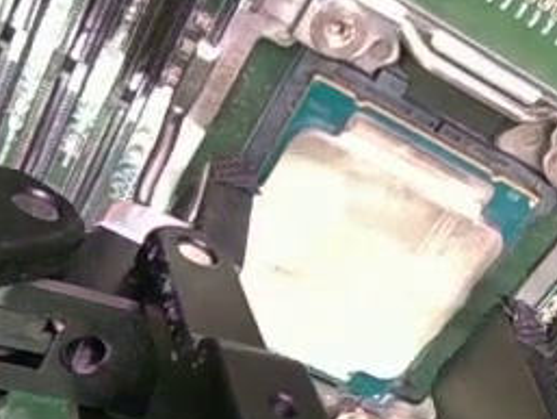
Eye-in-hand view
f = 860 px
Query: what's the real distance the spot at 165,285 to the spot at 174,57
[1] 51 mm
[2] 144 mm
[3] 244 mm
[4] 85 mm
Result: 1
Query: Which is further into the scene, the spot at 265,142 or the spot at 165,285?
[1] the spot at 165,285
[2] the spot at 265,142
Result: 2
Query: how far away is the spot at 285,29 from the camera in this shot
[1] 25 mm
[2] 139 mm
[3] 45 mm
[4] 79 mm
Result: 2
